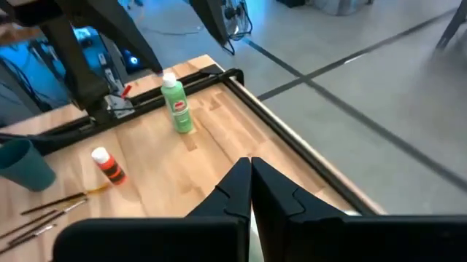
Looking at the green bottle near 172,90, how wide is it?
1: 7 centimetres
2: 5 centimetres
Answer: 2: 5 centimetres
